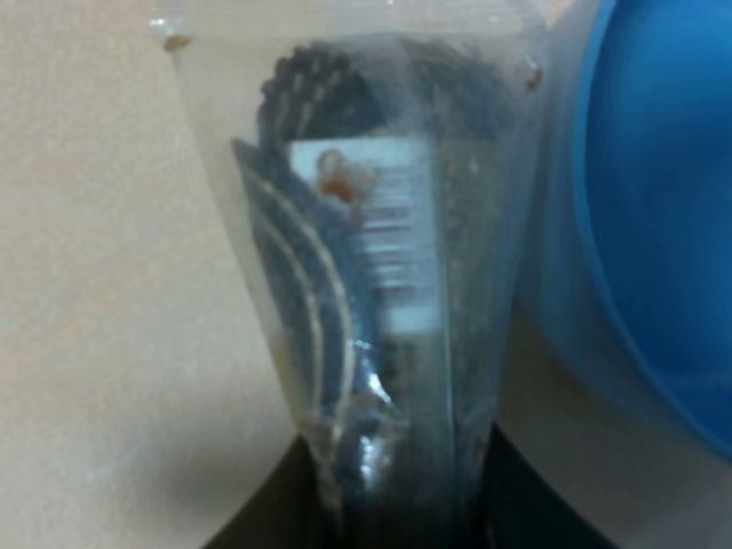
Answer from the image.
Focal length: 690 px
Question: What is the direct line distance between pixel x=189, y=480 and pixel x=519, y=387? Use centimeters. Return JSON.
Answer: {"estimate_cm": 7}

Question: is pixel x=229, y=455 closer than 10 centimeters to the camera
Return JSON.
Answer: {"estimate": false}

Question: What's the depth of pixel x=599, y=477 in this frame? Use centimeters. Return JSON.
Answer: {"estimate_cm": 16}

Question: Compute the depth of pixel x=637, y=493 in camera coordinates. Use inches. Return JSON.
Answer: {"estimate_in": 6}

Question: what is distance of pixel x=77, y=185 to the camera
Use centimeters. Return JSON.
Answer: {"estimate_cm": 13}

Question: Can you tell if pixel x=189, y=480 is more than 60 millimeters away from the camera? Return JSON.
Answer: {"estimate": true}

